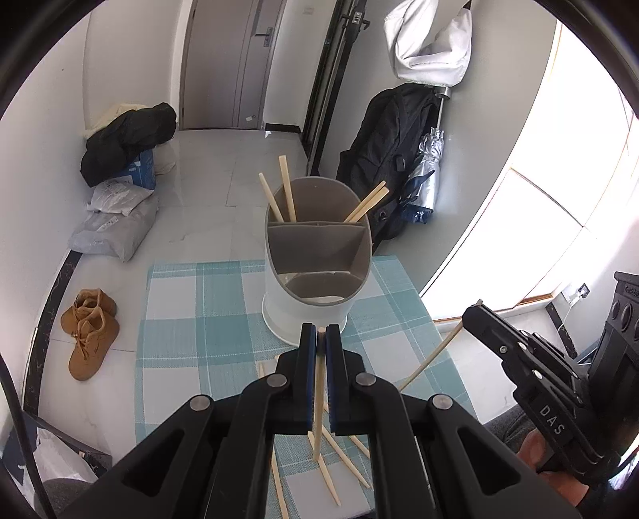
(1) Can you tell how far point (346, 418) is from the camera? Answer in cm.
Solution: 6.5 cm
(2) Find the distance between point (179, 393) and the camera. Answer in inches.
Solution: 8.9 in
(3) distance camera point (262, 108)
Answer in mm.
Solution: 1956 mm
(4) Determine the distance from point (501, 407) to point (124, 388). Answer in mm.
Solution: 1452 mm
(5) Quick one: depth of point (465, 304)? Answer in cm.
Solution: 73.8 cm
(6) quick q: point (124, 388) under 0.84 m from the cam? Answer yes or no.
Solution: Yes
